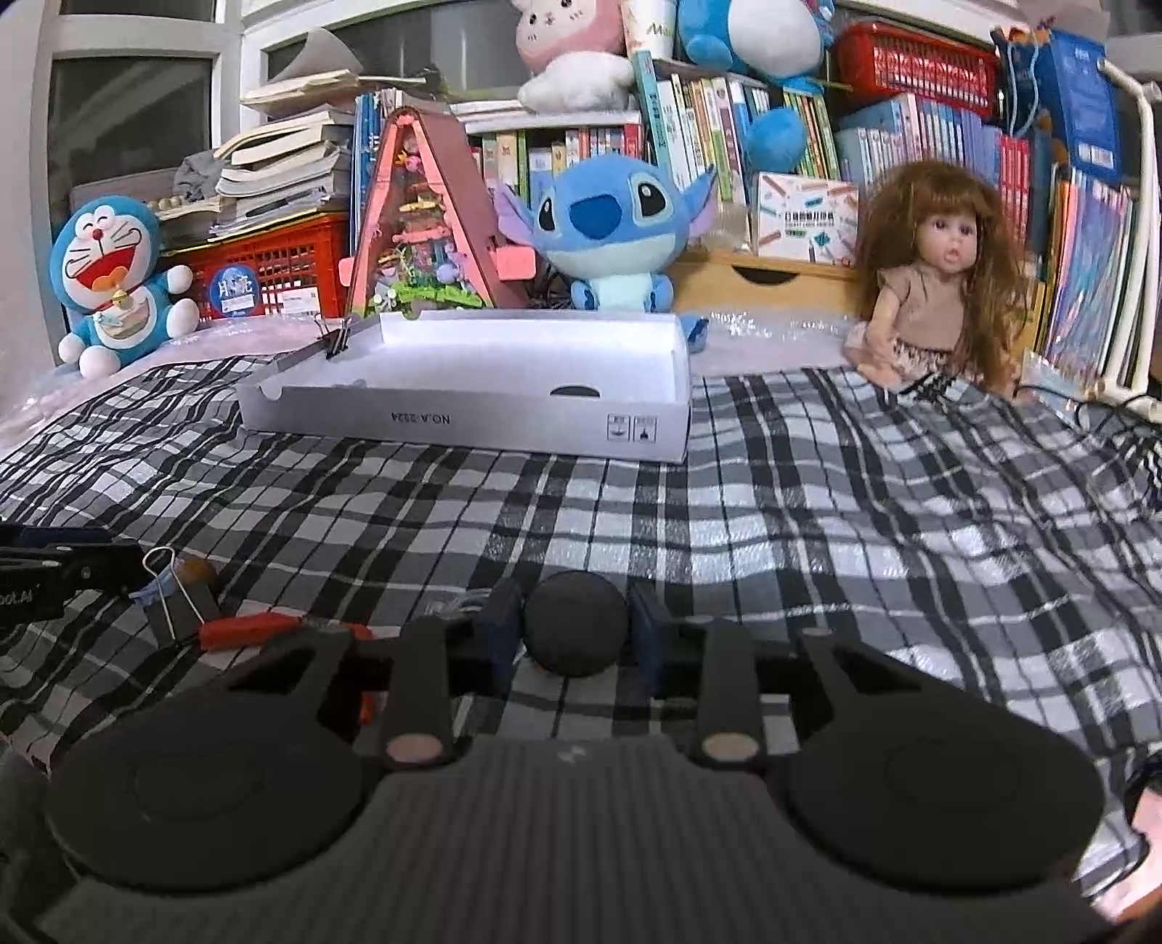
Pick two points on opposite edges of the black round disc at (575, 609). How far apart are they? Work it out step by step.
Physical size ≈ 3.1 cm
Edges: (575, 571), (575, 677)
Apparent size = 677 - 571 = 106 px
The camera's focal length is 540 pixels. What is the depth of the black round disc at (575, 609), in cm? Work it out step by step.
Distance = focal length * physical size / apparent size = 540 * 3.1 / 106 = 15.8 cm
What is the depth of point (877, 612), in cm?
18.0
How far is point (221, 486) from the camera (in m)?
0.279
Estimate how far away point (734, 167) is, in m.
0.557
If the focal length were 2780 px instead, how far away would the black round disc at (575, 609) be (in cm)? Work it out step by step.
Distance = focal length * physical size / apparent size = 2780 * 3.1 / 106 = 81.3 cm
